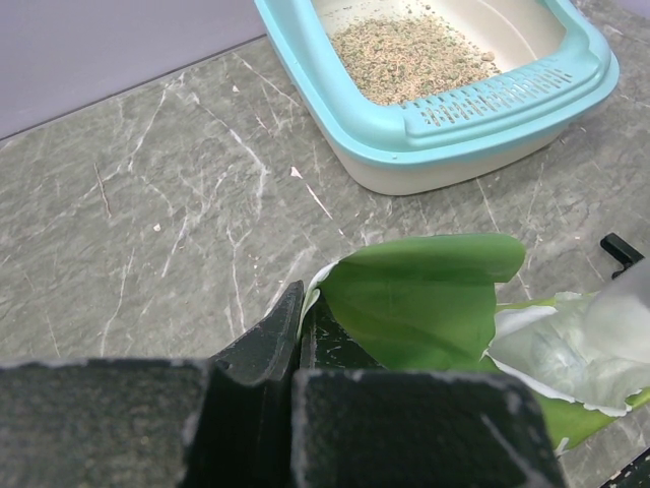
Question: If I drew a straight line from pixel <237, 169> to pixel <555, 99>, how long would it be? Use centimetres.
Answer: roughly 36.1 cm

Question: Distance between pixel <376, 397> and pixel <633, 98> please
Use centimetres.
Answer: roughly 66.7 cm

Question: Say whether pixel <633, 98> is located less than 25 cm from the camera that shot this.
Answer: no

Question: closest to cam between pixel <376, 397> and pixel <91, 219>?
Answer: pixel <376, 397>

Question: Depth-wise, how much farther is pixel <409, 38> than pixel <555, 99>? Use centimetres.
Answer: roughly 22.1 cm

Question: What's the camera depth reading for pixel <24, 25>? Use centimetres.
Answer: roughly 51.4 cm

